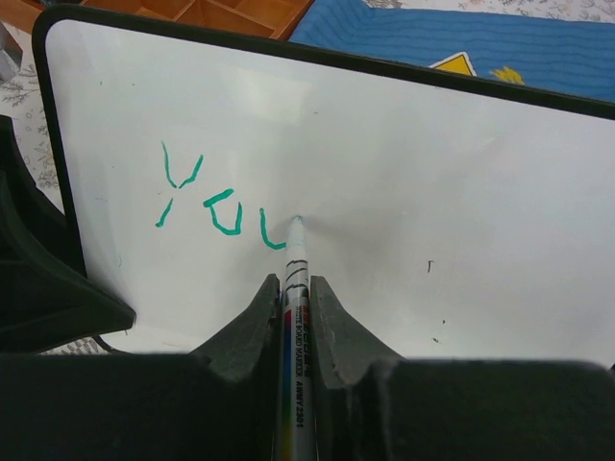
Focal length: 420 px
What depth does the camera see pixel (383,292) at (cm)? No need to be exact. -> 21 centimeters
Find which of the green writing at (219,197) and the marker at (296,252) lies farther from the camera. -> the green writing
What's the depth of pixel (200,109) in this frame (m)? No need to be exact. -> 0.18 meters
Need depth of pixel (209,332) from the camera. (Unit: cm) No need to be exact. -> 25 centimeters
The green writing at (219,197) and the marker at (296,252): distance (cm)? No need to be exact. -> 6 centimeters
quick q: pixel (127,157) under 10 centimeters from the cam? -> nope
